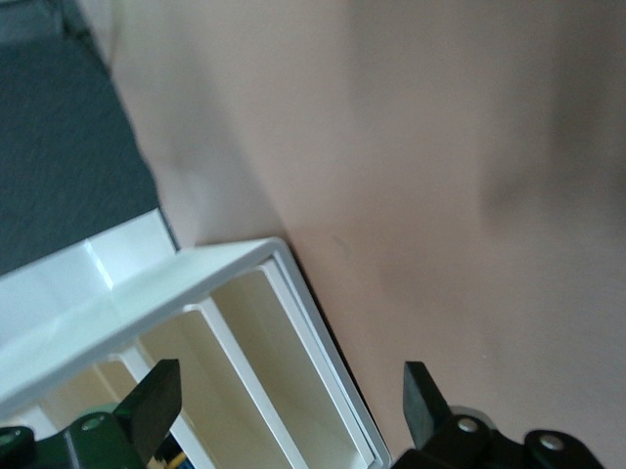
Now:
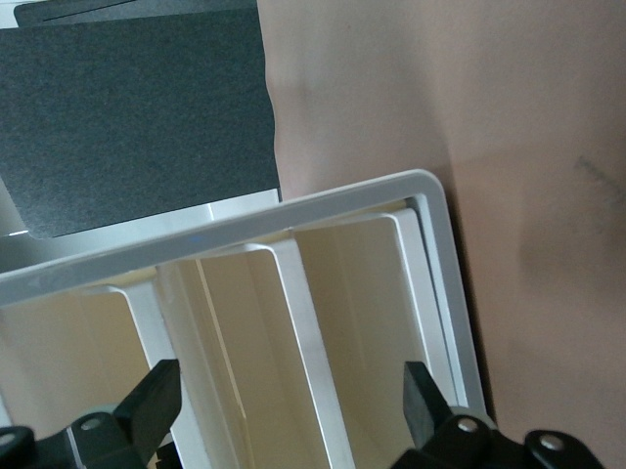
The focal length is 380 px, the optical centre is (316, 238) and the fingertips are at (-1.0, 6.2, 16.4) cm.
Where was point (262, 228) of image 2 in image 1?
[191, 296]
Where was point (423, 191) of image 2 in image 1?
[276, 249]
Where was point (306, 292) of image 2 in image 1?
[227, 330]
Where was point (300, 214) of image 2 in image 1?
[211, 281]
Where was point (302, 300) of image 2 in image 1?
[227, 337]
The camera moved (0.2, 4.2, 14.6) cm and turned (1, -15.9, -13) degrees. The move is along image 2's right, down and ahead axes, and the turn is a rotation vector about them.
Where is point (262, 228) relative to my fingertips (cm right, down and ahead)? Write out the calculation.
Same point in image 1: (191, 296)
Lens distortion: small
With the camera's turn undone = (191, 296) rotated by (-1, 15.9, 13) degrees = (290, 283)
Shift in y = 283 − 228 = 55 px
Pixels from centre = 283 − 238 = 45 px
Depth = (focal length × move down − pixels from centre × move ahead) / shift = (380 × 4.2 − 45 × 14.6) / 55 = (1596 − 657) / 55 = 939 / 55 = 17.1 cm
Right of the camera = (x − centre x) × depth / focal length = (262 − 316) × 17.1 / 380 = -2.4 cm
Down from the camera = (y − centre y) × depth / focal length = (228 − 238) × 17.1 / 380 = -0.5 cm
Offset = (right, down, depth) − fingertips = (-2.4, -0.5, 17.1) − (-1.0, 6.2, 16.4) = (-1.4, -6.7, 0.7) cm
Between the fingers? no
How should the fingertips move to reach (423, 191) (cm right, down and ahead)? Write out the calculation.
Same point in image 1: (276, 249)
Lens distortion: small
With the camera's turn undone = (276, 249) rotated by (-1, 15.9, 13) degrees = (379, 258)
Shift in y = 258 − 191 = 67 px
Pixels from centre = 258 − 238 = 20 px
Depth = (focal length × move down − pixels from centre × move ahead) / shift = (380 × 4.2 − 20 × 14.6) / 67 = (1596 − 292) / 67 = 1304 / 67 = 19.5 cm
Right of the camera = (x − centre x) × depth / focal length = (423 − 316) × 19.5 / 380 = 5.5 cm
Down from the camera = (y − centre y) × depth / focal length = (191 − 238) × 19.5 / 380 = -2.4 cm
Offset = (right, down, depth) − fingertips = (5.5, -2.4, 19.5) − (-1.0, 6.2, 16.4) = (6.5, -8.6, 3.1) cm
Between the fingers? no
